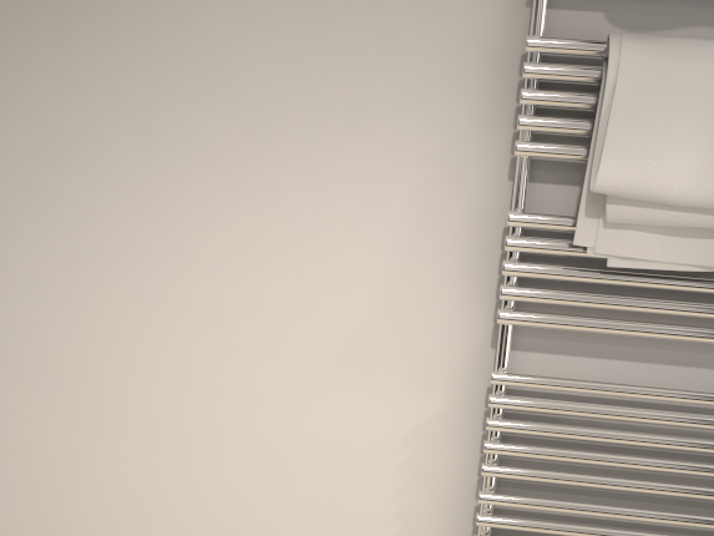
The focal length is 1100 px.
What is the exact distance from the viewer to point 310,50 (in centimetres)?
153

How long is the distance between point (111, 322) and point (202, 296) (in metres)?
0.15

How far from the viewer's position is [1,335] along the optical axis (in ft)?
5.42

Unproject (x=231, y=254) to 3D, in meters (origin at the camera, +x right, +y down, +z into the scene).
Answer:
(-0.18, -0.02, 1.60)

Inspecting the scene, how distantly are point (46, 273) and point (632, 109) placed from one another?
86cm

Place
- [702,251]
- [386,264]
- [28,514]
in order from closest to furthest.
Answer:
[702,251], [386,264], [28,514]

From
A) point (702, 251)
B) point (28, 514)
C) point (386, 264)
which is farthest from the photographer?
point (28, 514)

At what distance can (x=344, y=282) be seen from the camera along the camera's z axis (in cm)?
160

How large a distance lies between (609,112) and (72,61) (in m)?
0.75

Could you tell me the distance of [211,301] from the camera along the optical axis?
5.31 feet

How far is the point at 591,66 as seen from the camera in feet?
4.83

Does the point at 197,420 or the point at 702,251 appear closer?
the point at 702,251

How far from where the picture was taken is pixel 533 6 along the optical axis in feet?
4.85

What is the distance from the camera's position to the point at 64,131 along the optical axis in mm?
1580

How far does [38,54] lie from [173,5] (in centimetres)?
21

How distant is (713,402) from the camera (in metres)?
1.55

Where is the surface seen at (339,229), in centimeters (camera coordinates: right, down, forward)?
(-3, -5, 158)

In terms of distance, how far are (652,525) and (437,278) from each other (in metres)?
0.48

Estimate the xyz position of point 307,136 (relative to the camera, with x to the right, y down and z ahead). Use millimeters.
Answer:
(-71, -186, 1556)

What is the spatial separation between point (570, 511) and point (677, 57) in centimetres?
65

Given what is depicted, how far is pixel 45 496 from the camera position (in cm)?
170

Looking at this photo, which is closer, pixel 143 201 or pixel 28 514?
pixel 143 201
